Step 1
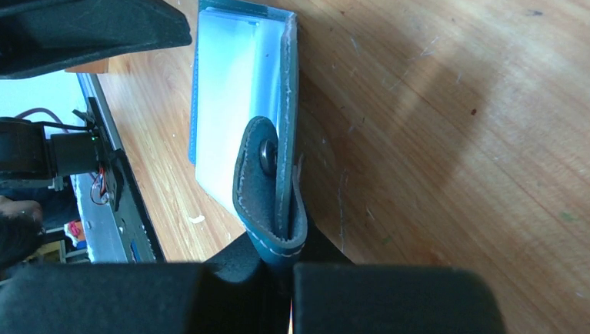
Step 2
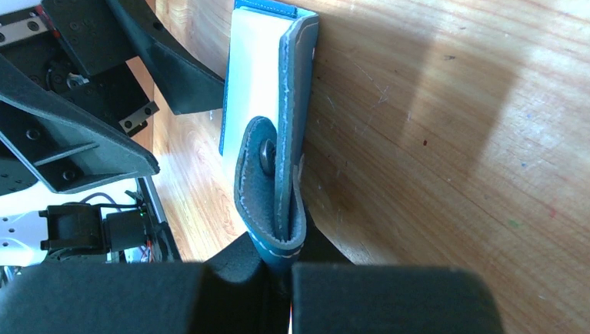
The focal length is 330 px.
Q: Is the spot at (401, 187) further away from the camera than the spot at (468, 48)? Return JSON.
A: {"answer": true}
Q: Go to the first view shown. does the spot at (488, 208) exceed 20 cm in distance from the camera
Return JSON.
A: {"answer": false}
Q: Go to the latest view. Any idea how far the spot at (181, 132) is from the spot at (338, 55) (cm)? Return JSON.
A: {"answer_cm": 26.1}
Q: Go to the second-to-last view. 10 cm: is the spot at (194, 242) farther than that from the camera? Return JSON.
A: {"answer": true}
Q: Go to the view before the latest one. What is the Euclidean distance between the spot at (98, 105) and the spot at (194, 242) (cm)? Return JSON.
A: {"answer_cm": 39.0}
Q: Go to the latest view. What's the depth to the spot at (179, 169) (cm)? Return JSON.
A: {"answer_cm": 38.1}
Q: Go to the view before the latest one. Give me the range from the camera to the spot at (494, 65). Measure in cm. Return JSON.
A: {"answer_cm": 8.5}
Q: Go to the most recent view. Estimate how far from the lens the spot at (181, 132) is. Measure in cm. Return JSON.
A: {"answer_cm": 35.5}
